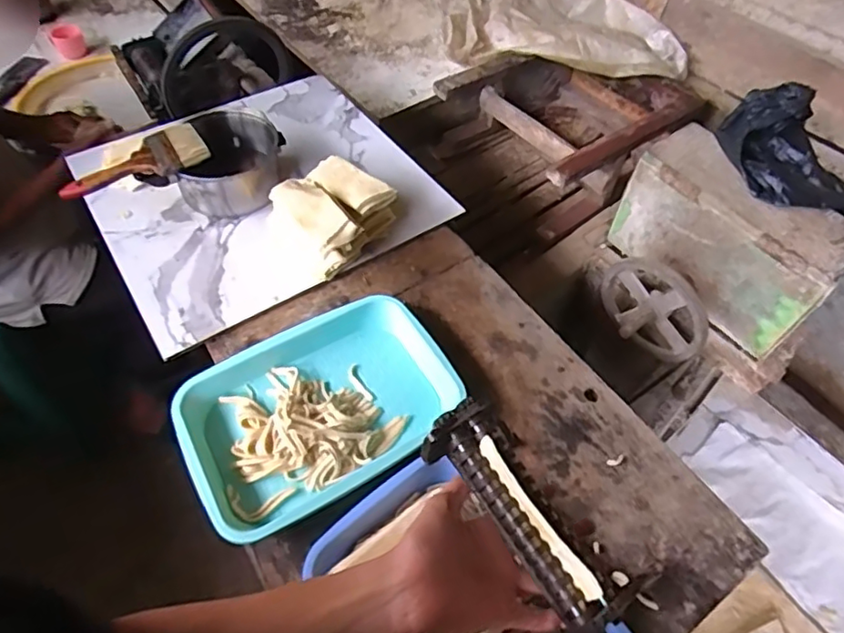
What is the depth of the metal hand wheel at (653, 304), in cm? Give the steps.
Opposite edges: (602, 278), (707, 338)
Physical size ≈ 21.0 cm
Apparent size = sqrt((707 - 602)^2 + (338 - 278)^2) = 121 px
Focal length ≈ 590 px
Distance from the camera = focal length * physical size / apparent size = 590 * 21.0 / 121 = 102.4 cm
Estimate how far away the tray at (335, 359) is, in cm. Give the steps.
Opposite edges: (190, 477), (443, 351)
Physical size ≈ 34.3 cm
Apparent size = sqrt((443 - 190)^2 + (477 - 351)^2) = 283 px
Distance from the camera = focal length * physical size / apparent size = 590 * 34.3 / 283 = 71.5 cm
